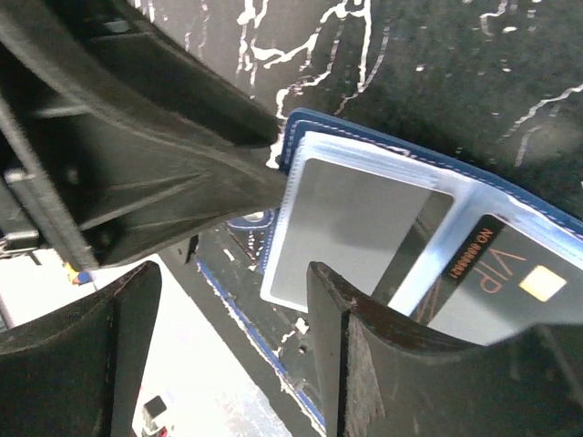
TCP lateral offset to the grey credit card at (509,287):
95 millimeters to the right
